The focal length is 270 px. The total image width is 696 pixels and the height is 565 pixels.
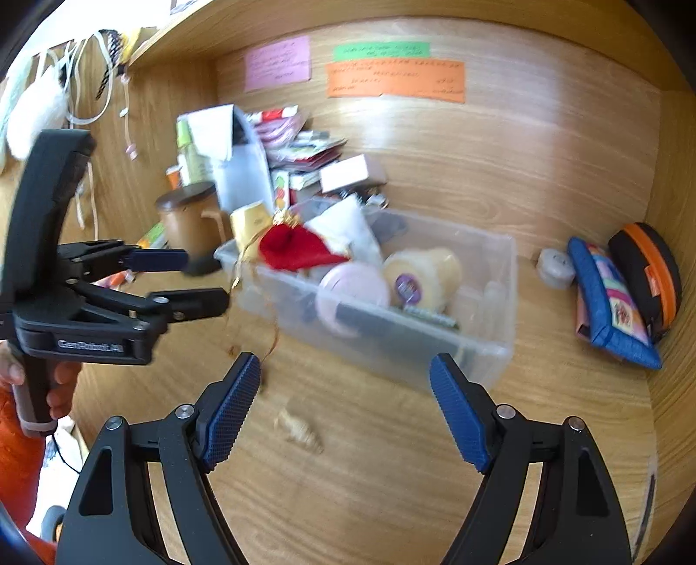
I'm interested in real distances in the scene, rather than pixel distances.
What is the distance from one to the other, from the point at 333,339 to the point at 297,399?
0.188 feet

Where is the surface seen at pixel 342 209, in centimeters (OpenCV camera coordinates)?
(-0.2, -9.1, 29.7)

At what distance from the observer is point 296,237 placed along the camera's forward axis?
9.68 inches

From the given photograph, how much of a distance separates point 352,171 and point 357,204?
0.065 metres

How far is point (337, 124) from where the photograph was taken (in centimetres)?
37.0

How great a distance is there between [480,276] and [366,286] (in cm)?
14.6

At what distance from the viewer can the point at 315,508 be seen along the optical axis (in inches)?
5.01

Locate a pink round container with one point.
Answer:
[353,289]

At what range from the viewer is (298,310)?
21.7 cm

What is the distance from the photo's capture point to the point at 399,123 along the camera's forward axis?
1.081ft

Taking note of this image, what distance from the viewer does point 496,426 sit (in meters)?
0.065

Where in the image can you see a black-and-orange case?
(648, 274)

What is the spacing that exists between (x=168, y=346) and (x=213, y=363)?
66mm

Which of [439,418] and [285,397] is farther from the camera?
[285,397]

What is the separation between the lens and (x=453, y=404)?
83mm

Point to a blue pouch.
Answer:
[609, 300]

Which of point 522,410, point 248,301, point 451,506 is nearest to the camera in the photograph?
point 451,506

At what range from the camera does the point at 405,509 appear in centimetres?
12.3

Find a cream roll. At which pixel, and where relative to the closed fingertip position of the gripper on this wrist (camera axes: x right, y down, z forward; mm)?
(424, 274), offset (64, -49, 82)

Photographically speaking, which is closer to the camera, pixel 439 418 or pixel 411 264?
pixel 439 418

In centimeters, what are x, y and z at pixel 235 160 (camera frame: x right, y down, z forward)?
(-16.0, -19.0, 33.9)
